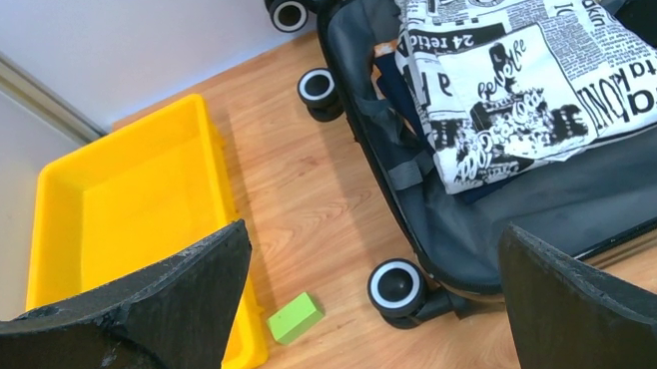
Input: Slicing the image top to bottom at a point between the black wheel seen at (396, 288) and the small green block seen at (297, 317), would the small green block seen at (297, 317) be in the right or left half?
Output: left
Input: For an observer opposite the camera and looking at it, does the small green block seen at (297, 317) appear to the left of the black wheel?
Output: no
